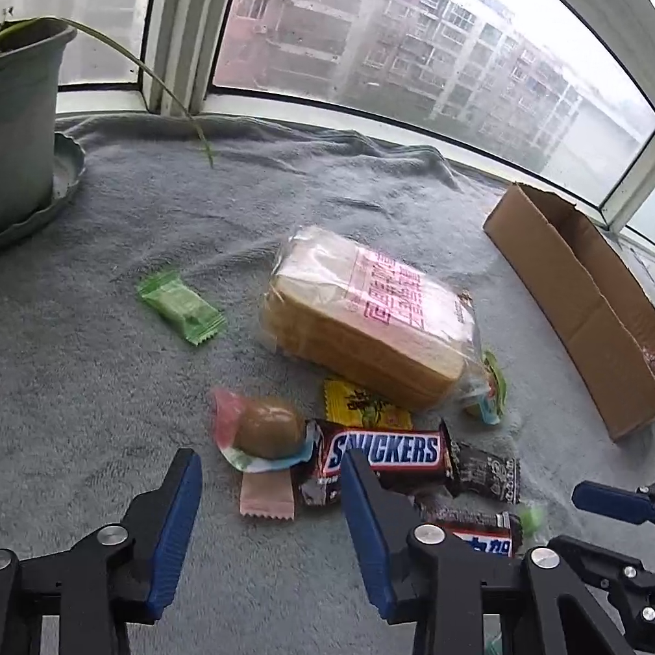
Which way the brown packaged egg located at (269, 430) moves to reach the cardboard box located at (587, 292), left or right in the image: right.
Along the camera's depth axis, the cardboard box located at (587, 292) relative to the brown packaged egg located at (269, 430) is farther.
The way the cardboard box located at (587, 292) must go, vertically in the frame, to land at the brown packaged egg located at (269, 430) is down.
